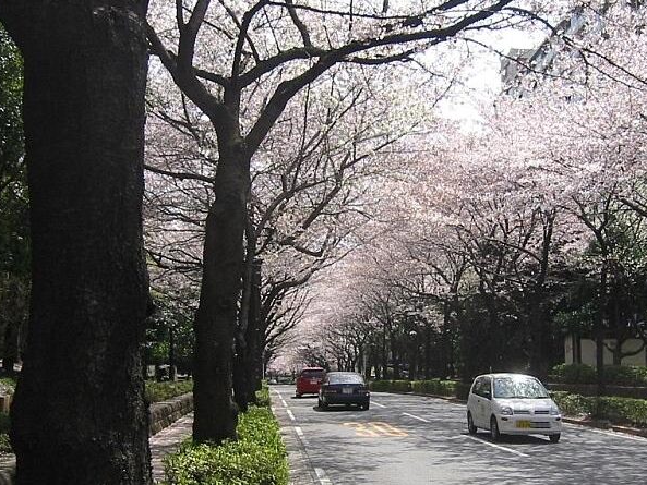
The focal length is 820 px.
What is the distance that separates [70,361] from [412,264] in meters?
36.0

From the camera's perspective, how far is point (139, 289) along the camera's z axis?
3.93 m

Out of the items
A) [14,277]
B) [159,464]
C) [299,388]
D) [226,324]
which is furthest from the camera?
[299,388]

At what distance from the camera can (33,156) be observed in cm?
395

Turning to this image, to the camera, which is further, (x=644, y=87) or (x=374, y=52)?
(x=644, y=87)

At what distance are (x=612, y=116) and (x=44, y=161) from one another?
16.7 meters

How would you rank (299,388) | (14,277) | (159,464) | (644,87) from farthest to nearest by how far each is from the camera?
(299,388) → (14,277) → (644,87) → (159,464)

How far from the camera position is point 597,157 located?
19.6m

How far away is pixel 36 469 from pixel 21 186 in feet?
50.4

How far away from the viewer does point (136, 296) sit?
3905mm

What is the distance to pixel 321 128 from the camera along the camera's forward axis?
18.1 meters

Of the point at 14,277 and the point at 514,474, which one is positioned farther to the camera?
the point at 14,277

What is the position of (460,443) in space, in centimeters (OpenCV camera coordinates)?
(303, 443, 1797)

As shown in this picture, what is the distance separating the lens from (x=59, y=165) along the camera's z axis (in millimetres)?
3882

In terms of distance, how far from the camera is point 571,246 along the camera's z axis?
97.4ft

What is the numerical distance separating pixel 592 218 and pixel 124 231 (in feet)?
81.7

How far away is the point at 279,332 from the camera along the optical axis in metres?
56.5

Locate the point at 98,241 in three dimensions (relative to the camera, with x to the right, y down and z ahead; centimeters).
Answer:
(-103, 0, 382)

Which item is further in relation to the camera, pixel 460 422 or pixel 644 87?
pixel 460 422

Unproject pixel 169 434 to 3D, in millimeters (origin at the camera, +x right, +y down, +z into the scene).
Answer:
(-3530, 4413, 18982)

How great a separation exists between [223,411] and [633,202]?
618 inches

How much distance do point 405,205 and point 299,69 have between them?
10.4 m

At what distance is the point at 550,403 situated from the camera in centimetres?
1805
